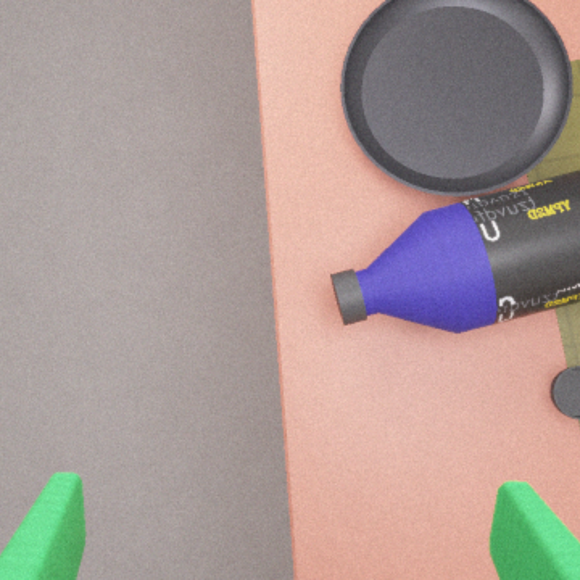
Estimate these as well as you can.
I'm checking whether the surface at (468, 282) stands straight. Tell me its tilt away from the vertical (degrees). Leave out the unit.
71
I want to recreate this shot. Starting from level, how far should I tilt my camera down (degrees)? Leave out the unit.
83
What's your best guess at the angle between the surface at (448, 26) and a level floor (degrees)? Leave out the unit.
0
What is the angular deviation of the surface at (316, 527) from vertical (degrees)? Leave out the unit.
90
